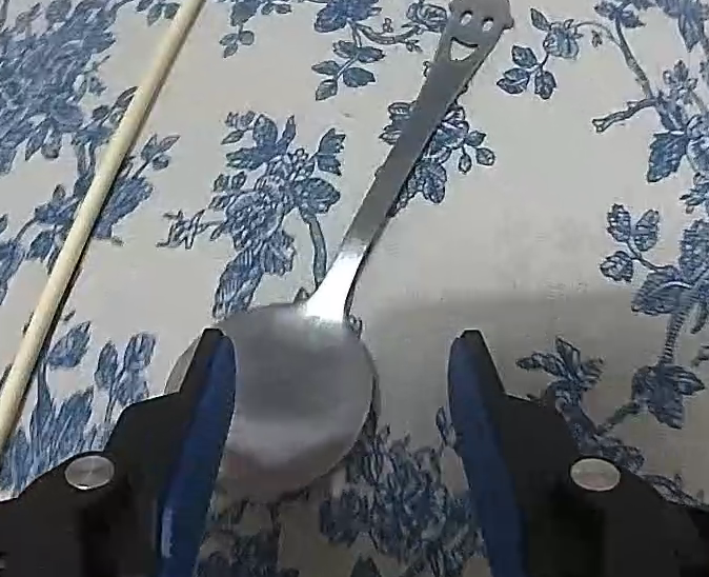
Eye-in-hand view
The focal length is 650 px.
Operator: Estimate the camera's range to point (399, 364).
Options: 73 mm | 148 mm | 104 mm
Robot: 148 mm
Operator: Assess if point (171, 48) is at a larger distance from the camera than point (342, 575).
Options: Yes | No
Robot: Yes
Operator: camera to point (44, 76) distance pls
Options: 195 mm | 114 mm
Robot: 195 mm
